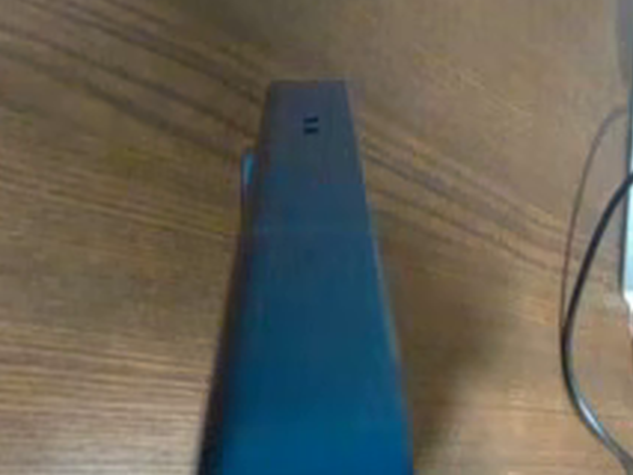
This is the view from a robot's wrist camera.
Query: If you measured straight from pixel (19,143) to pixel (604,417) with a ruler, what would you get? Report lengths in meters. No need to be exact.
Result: ~0.41 m
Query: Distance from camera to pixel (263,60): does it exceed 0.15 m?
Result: yep
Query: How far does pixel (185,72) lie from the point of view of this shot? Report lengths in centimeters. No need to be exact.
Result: ~29 cm
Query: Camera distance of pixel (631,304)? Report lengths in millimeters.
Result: ~576 mm
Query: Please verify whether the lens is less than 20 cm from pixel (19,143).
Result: nope
